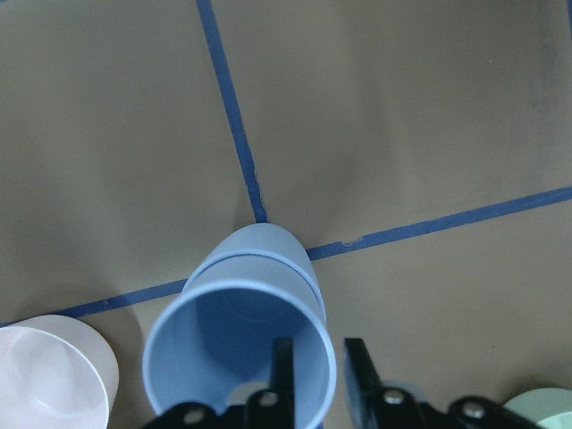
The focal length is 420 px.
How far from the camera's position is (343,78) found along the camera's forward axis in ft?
0.950

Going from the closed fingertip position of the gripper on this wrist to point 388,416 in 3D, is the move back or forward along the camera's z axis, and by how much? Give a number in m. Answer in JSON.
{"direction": "back", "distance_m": 0.055}

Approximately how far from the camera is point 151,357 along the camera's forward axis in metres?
0.176

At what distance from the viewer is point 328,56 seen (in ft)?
0.942

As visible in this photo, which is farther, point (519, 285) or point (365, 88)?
point (519, 285)

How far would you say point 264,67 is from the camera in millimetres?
290

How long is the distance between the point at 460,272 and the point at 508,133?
0.106m

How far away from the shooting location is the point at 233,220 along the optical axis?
1.030 ft

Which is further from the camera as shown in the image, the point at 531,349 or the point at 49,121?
the point at 531,349

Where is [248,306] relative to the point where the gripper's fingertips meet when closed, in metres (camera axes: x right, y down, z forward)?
(-0.039, 0.007, 0.131)

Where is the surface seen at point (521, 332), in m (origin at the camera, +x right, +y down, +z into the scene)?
(0.182, 0.093, 0.324)

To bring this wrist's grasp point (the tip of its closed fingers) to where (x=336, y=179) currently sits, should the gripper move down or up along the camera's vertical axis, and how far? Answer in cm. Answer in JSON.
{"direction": "up", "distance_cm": 8.4}

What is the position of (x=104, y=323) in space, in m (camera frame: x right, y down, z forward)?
(-0.148, 0.088, 0.335)

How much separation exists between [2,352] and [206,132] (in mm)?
245

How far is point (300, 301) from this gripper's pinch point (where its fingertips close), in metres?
0.026

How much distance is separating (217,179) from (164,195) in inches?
1.68

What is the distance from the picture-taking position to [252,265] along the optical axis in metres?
0.196

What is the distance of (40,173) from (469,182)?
318mm

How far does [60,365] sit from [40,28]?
262 millimetres

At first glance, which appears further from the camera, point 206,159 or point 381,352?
point 381,352

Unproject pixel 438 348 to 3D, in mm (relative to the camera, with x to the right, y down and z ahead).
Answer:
(119, 106, 329)

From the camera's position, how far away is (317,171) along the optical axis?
30.4cm

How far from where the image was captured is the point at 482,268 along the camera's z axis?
0.314 meters

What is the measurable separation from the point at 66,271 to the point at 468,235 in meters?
0.311

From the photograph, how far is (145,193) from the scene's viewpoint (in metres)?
0.312
